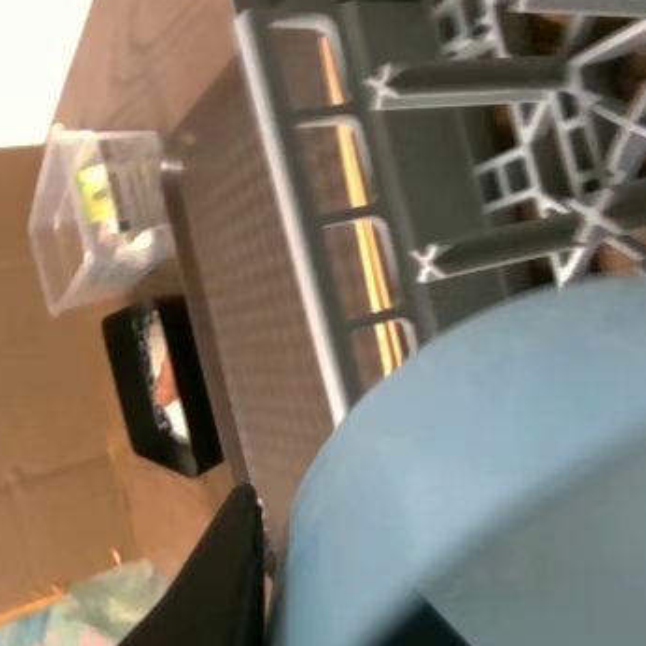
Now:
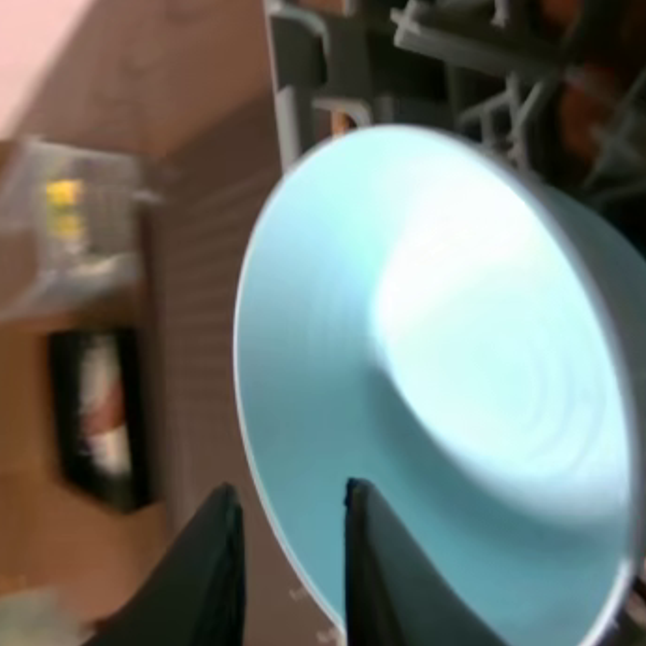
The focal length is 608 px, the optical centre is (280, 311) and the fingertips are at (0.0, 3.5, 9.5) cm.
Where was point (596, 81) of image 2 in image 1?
out of view
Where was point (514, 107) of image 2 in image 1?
out of view
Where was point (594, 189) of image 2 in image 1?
[570, 55]
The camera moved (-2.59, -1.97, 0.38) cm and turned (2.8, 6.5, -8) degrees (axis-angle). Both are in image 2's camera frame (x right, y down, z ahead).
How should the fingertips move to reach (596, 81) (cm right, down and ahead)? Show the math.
Same point in image 1: out of view, so can't triangulate
Estimated depth ≈ 20.6 cm
Right of the camera = (x - centre x) * depth / focal length = (596 - 280) * 20.6 / 608 = 10.7 cm
Down from the camera = (y - centre y) * depth / focal length = (81 - 311) * 20.6 / 608 = -7.8 cm
Offset = (right, down, depth) - fingertips = (10.7, -7.8, 20.6) - (0.0, 3.5, 9.5) = (10.7, -11.3, 11.1) cm
Between the fingers? no
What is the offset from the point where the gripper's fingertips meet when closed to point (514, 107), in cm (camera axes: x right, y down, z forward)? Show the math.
Same point in image 1: out of view, so can't triangulate
Estimated depth ≈ 23.0 cm
Right of the camera = (x - centre x) * depth / focal length = (514 - 280) * 23.0 / 608 = 8.9 cm
Down from the camera = (y - centre y) * depth / focal length = (107 - 311) * 23.0 / 608 = -7.7 cm
Offset = (right, down, depth) - fingertips = (8.9, -7.7, 23.0) - (0.0, 3.5, 9.5) = (8.9, -11.2, 13.5) cm
Between the fingers? no
